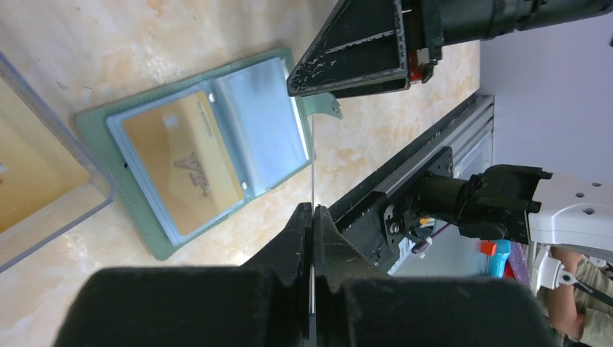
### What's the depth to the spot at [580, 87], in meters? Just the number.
0.523

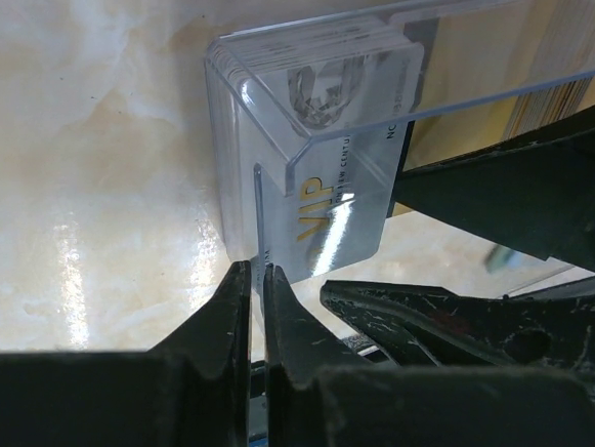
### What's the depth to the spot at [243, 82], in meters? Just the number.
0.112

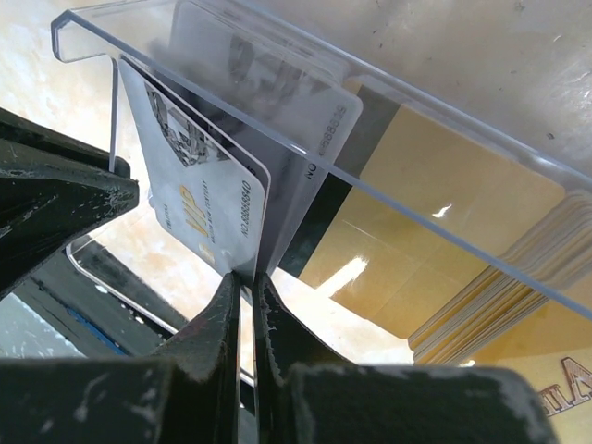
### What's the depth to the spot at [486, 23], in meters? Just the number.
0.110

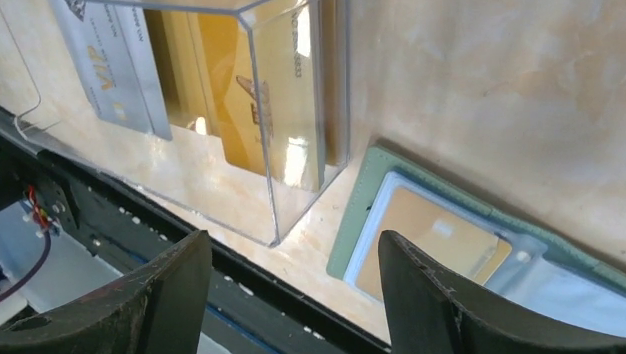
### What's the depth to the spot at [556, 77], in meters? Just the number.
0.145

